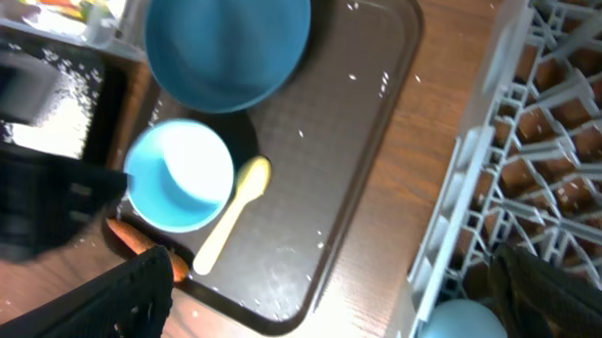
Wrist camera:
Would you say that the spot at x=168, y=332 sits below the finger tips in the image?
yes
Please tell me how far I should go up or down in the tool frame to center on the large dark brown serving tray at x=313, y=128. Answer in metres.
0.063 metres down
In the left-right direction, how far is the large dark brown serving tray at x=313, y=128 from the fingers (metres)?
0.015 metres to the left
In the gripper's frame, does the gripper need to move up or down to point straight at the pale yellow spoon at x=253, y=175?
down
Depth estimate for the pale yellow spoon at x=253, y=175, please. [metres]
0.388 metres
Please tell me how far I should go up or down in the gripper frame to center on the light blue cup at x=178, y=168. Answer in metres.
0.113 metres down
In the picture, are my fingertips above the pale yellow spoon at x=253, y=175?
no
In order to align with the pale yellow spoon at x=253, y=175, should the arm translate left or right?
left
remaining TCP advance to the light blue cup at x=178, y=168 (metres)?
0.283 metres
